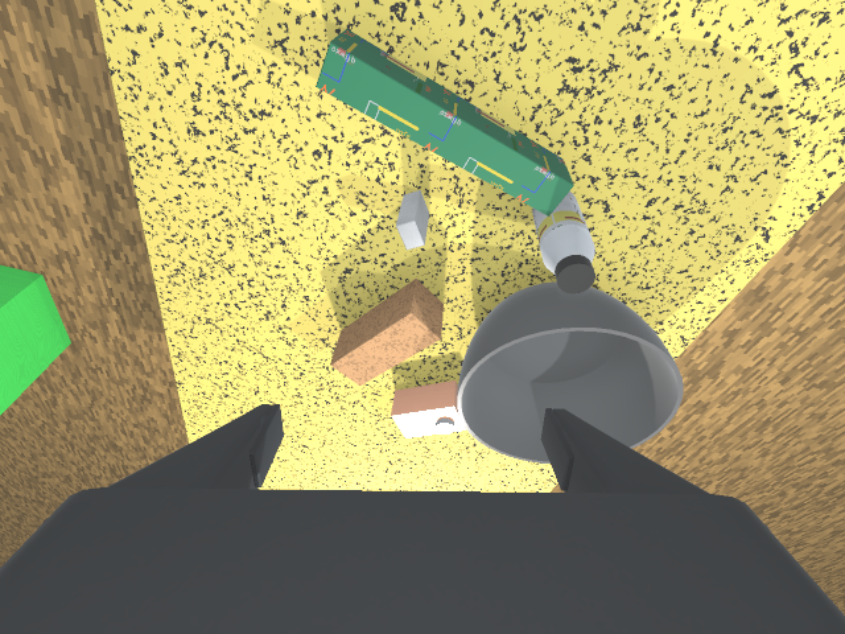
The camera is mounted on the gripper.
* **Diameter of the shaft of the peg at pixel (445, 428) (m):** 0.03 metres
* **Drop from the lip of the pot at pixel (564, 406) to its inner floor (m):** 0.11 metres
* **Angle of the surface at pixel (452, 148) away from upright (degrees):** 90°
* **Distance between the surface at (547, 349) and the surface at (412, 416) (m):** 0.21 metres
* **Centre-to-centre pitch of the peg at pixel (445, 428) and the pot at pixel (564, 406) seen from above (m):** 0.19 metres
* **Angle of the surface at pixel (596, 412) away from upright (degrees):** 15°
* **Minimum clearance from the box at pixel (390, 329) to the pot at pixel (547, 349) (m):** 0.03 metres
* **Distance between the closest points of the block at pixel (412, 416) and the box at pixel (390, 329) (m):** 0.09 metres
